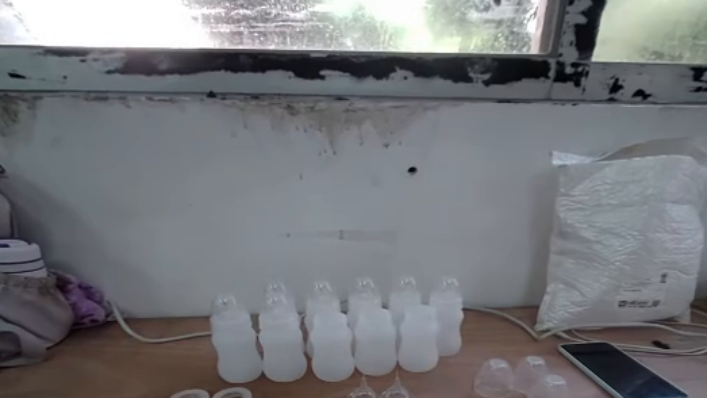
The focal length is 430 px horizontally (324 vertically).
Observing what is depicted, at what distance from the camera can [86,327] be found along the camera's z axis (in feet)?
2.08

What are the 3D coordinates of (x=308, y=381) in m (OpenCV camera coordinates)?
(-0.056, 0.281, 0.457)

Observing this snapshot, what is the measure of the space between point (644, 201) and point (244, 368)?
1.924 ft

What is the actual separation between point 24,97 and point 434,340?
660 millimetres

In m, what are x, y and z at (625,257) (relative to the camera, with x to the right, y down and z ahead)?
(0.372, 0.101, 0.566)

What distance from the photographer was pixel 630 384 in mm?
416

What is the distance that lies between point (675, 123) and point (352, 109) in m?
0.47

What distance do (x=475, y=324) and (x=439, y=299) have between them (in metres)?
0.17

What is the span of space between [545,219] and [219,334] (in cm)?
53.5

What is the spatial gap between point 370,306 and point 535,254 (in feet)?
1.17

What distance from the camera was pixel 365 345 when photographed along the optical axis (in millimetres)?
465

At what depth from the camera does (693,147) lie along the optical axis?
672 millimetres

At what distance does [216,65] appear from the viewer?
692 millimetres

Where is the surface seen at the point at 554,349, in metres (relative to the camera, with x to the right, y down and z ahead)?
(0.272, 0.259, 0.515)

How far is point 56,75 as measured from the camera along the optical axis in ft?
2.25

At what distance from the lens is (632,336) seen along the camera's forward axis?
562 mm

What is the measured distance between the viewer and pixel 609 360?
0.48 meters

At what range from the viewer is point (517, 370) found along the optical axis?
429 millimetres
